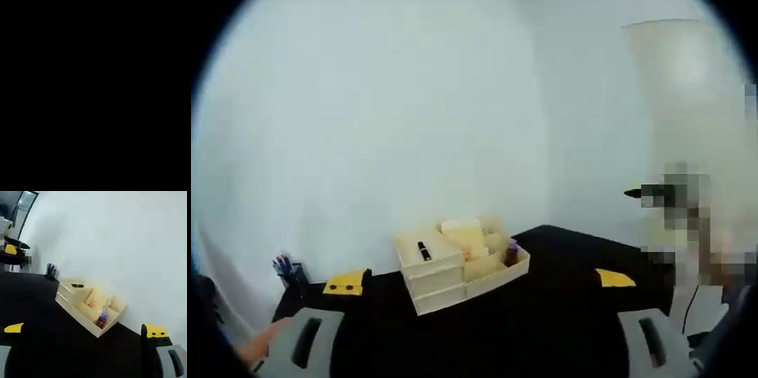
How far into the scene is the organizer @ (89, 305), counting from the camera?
56.9 centimeters

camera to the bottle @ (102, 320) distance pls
43.6 centimeters

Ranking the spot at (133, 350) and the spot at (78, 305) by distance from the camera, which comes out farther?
the spot at (78, 305)

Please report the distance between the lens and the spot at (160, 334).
7.3 centimeters

